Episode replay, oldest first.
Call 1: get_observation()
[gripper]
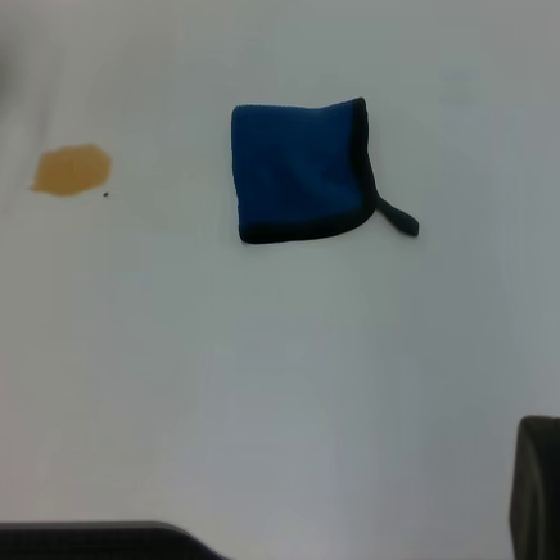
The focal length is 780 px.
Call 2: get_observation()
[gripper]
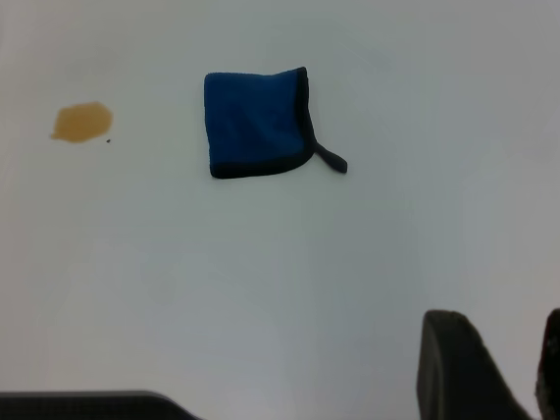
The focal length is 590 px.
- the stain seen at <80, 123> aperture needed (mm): 58
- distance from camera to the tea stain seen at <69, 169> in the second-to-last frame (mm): 610
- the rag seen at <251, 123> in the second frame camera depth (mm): 583
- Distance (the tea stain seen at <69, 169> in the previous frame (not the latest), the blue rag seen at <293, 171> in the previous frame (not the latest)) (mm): 176
